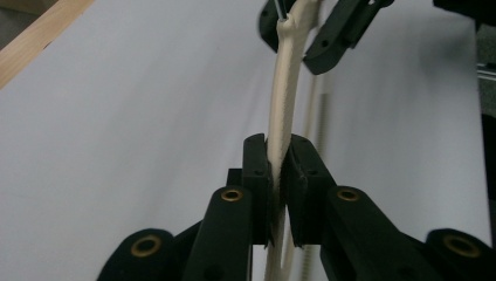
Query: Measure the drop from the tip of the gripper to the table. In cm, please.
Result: 10.4 cm
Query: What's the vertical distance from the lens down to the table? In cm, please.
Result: 20.9 cm
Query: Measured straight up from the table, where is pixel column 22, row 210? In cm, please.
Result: 0.0 cm
